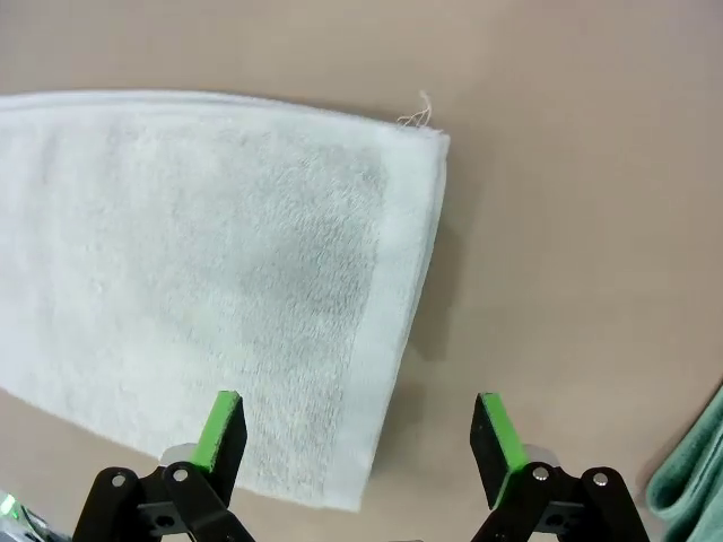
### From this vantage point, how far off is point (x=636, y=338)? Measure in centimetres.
15.4

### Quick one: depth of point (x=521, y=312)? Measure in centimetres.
15.4

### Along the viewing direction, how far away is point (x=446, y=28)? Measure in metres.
0.120

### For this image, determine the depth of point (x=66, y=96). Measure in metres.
0.133

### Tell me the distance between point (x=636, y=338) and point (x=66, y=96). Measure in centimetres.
27.8

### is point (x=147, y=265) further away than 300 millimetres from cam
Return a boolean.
false

